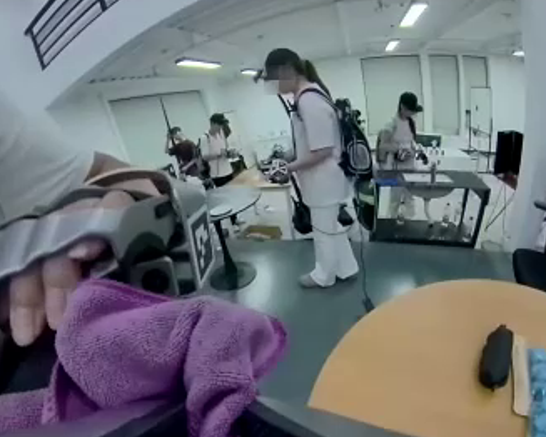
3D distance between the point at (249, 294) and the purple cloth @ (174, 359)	206 centimetres.
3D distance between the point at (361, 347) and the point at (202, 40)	433 centimetres.
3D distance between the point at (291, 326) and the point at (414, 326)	119 centimetres.
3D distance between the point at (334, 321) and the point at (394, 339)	115 centimetres.
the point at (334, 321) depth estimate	164 centimetres.
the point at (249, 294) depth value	205 centimetres.
